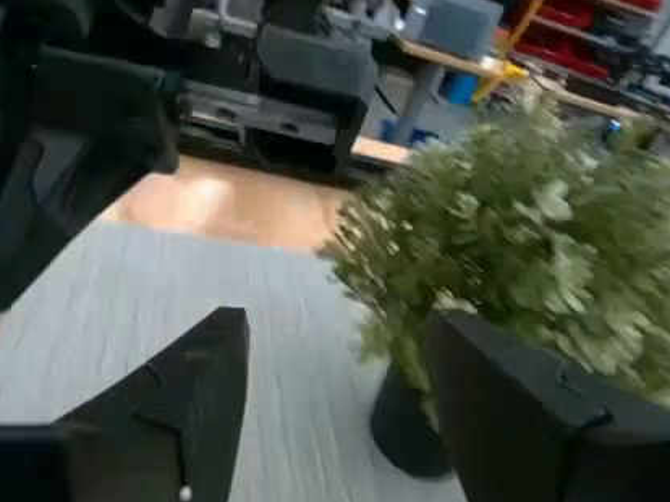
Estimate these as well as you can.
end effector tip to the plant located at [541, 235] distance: 13 centimetres
